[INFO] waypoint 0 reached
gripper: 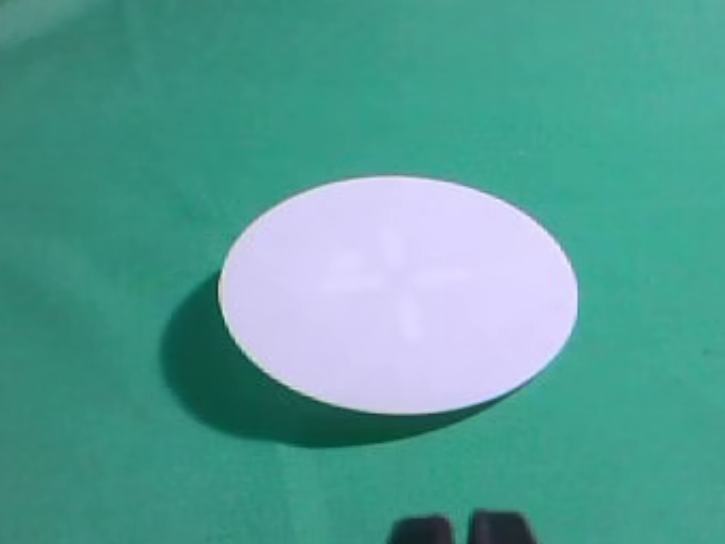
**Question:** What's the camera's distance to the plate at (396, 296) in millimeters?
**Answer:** 347

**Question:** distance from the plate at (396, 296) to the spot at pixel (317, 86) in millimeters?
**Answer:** 169

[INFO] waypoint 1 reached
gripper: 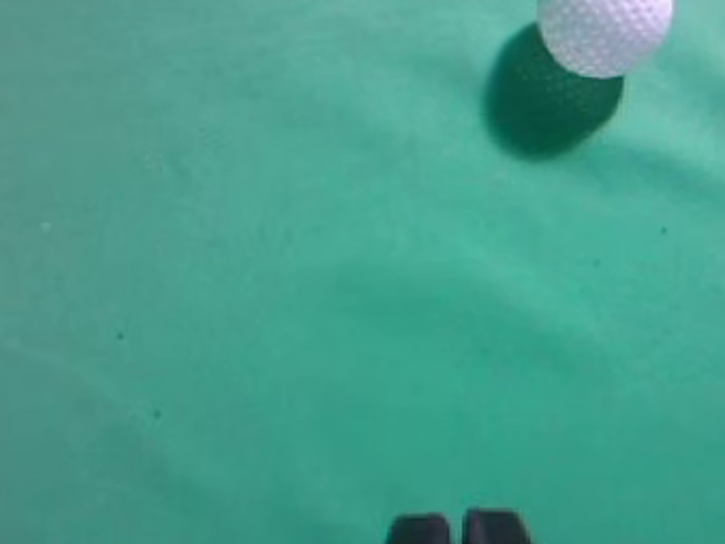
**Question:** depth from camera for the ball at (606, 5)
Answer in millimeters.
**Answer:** 297

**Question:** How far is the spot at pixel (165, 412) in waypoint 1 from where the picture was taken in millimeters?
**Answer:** 286

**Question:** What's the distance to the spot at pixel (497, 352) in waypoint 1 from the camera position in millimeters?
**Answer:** 299

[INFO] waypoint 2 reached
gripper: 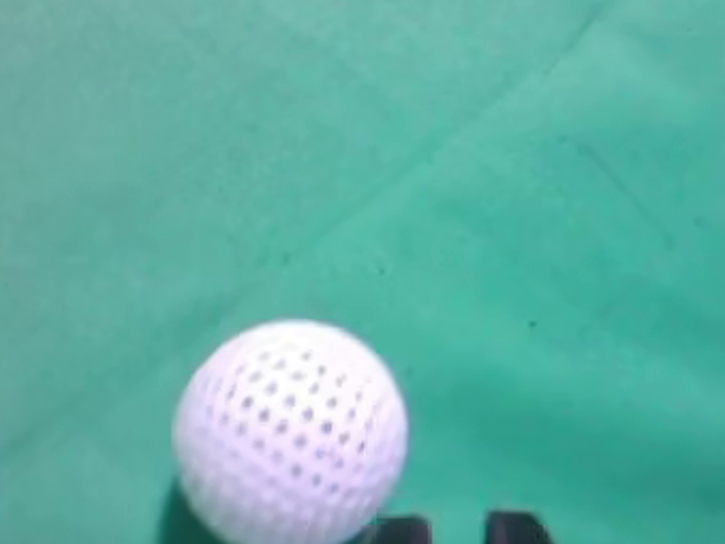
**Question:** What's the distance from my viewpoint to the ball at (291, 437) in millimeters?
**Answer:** 163

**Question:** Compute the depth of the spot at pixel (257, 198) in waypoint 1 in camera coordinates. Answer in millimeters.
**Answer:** 310

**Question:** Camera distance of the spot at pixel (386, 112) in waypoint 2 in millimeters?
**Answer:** 215

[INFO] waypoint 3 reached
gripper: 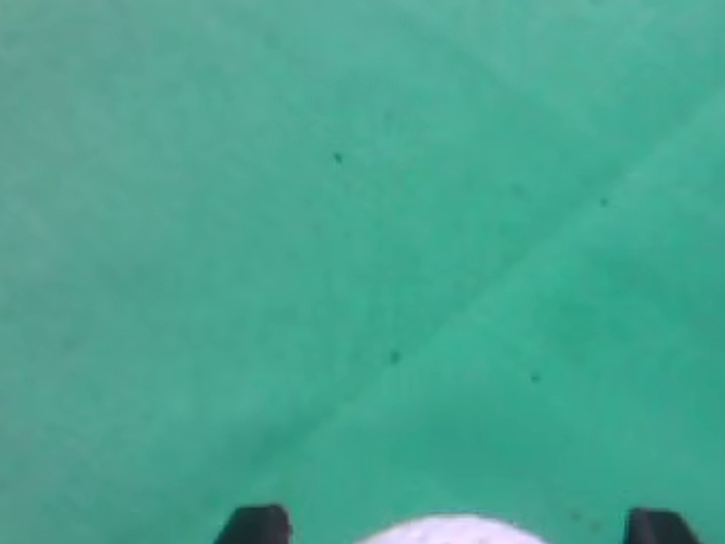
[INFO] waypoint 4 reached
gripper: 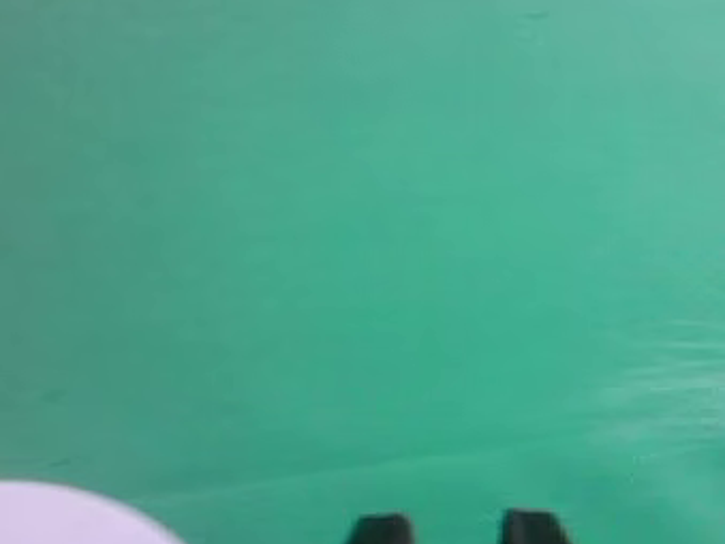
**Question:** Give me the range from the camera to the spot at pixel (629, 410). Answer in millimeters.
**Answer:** 275

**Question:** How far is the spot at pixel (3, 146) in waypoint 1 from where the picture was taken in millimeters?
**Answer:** 310

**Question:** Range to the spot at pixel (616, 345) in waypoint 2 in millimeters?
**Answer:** 207

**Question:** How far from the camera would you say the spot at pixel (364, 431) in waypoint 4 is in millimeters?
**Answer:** 260

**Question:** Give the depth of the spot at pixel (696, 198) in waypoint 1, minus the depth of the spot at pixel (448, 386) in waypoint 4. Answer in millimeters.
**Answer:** 54

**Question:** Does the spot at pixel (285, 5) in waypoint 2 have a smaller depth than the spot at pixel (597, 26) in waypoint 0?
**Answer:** yep

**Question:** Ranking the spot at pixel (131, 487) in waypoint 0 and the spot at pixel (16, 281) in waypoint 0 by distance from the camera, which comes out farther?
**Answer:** spot at pixel (16, 281) in waypoint 0

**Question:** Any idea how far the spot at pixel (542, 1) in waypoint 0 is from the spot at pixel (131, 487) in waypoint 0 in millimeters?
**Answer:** 337

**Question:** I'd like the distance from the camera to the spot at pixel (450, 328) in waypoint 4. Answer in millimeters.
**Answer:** 268

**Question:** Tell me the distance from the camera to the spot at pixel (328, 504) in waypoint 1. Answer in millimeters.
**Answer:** 281

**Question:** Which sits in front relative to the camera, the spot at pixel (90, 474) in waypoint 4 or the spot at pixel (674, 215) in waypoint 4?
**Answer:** spot at pixel (90, 474) in waypoint 4

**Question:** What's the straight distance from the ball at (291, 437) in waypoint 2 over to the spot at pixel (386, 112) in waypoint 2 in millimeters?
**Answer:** 79

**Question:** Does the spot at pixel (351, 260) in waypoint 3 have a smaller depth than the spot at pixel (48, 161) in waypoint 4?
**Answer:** yep

